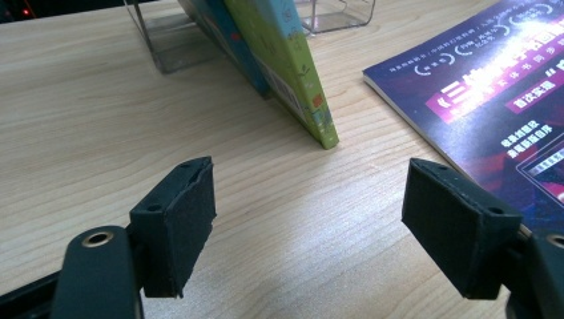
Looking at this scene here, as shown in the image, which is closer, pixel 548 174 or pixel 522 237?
pixel 522 237

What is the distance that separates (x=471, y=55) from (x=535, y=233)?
195 mm

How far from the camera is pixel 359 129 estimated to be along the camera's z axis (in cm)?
19.5

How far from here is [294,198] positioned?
154 millimetres

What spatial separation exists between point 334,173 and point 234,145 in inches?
2.58

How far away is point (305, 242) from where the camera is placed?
0.445 ft

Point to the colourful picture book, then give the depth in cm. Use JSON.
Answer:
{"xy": [293, 80], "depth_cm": 14.2}

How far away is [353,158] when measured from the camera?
0.574ft

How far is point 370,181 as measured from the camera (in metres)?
0.162

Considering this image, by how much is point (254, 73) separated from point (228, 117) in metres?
0.037

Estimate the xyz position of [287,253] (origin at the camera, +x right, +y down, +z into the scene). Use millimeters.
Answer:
(3, 43, 132)

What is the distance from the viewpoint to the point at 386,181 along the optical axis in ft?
0.530

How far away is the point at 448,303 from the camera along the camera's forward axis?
0.115 m

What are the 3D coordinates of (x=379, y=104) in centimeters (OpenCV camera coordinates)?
(7.4, -4.2, 21.6)

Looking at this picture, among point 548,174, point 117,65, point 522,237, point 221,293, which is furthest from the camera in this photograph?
point 117,65

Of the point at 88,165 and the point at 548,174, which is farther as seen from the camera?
the point at 88,165

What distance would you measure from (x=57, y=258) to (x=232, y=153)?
10.0 cm

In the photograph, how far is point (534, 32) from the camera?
205 millimetres
